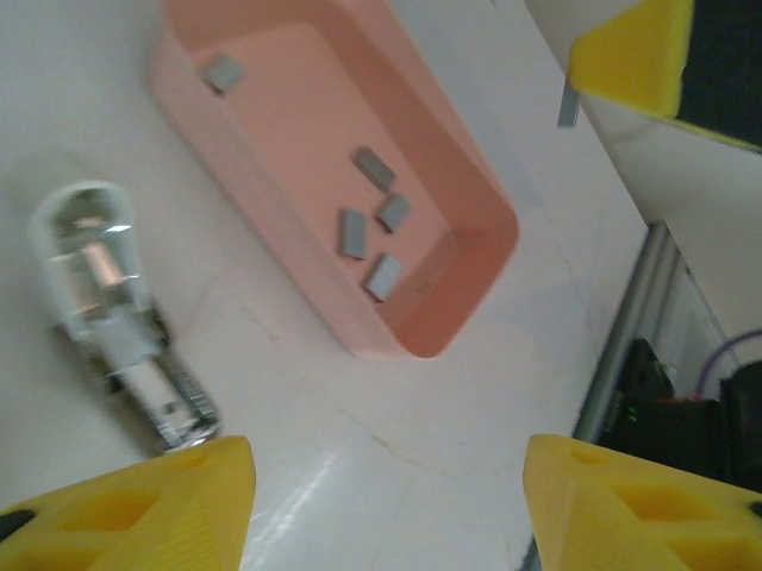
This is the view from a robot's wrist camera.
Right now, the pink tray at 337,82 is 0.232 m from the gripper tips.
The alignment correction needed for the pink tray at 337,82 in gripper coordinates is 0.029 m to the left and 0.061 m up.
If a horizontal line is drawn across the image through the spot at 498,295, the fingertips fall below it.
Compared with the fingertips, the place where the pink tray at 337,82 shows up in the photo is higher.
